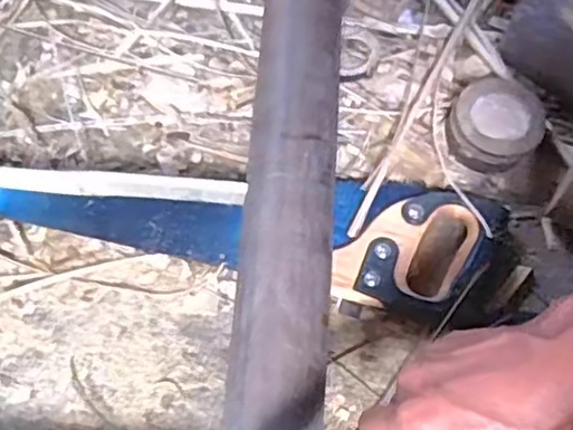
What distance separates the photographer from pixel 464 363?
0.364m

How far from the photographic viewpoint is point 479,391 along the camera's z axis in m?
0.350

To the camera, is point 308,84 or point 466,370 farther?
point 308,84

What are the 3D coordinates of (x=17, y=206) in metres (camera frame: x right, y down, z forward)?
(-0.224, -0.007, 0.597)

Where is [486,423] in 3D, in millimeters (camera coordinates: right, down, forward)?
(99, 103, 343)

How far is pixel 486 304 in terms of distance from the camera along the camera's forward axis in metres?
0.565

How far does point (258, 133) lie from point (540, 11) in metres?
0.279

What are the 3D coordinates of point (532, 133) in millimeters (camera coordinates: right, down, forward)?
(208, -68, 604)

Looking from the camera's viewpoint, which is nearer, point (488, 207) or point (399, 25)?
point (488, 207)

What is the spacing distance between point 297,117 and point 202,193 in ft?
0.313

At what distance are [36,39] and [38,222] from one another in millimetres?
192

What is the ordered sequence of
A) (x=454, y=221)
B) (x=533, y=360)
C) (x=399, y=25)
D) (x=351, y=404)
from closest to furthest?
(x=533, y=360)
(x=351, y=404)
(x=454, y=221)
(x=399, y=25)

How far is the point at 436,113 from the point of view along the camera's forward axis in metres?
0.654

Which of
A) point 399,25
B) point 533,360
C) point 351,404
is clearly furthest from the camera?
point 399,25

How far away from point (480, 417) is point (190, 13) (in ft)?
1.642

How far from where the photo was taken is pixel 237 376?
0.482 m

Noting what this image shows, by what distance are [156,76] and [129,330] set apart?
0.787ft

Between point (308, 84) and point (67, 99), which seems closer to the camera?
point (308, 84)

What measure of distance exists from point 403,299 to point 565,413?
221 millimetres

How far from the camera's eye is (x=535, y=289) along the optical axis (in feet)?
1.913

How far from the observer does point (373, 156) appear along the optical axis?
0.636 meters

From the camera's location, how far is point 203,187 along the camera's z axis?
560 millimetres

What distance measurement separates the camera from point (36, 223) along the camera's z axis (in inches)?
23.30
